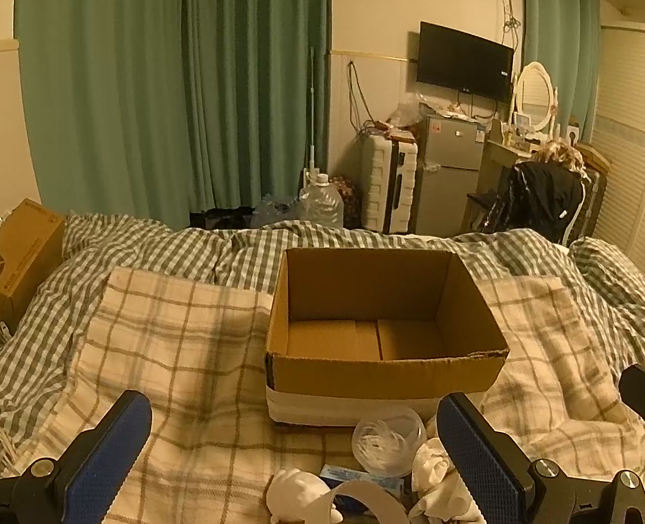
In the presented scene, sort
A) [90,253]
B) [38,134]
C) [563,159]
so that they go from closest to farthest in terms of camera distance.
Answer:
[90,253] → [38,134] → [563,159]

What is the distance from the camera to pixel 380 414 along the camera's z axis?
280 millimetres

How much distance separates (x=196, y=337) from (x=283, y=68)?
2.14 meters

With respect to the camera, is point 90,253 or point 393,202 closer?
point 90,253

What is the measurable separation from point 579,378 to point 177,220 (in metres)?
1.99

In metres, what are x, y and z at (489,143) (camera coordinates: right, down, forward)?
(1.157, -0.829, 2.109)

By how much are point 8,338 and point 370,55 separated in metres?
2.34

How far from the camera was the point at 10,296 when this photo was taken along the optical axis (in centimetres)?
35.7

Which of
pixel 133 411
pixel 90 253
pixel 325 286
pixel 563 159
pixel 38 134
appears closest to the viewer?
pixel 133 411

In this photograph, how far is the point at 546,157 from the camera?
4.458ft

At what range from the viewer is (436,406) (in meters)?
0.29

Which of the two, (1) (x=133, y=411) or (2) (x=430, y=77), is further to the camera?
(2) (x=430, y=77)

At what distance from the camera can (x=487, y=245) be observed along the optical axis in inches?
24.83

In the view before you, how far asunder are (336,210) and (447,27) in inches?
60.08

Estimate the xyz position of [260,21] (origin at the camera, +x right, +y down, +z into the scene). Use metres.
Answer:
(-0.358, -1.591, 1.859)

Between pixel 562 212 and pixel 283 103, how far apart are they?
1780 millimetres

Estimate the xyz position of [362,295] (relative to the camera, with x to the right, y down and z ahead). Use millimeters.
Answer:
(52, 44, 450)

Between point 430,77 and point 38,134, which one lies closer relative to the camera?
point 38,134

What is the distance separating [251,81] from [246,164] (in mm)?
589

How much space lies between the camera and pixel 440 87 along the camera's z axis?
6.838ft

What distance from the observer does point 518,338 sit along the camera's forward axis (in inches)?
16.14

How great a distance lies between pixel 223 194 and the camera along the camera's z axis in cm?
239.1

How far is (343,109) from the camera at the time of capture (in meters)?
2.17
